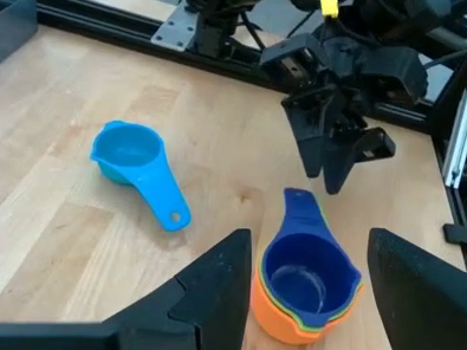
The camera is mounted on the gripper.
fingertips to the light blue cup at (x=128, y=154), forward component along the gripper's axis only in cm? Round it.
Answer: 28
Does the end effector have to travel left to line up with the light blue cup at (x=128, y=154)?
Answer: yes
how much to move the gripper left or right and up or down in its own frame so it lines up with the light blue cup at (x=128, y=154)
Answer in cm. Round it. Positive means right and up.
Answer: -16, -5
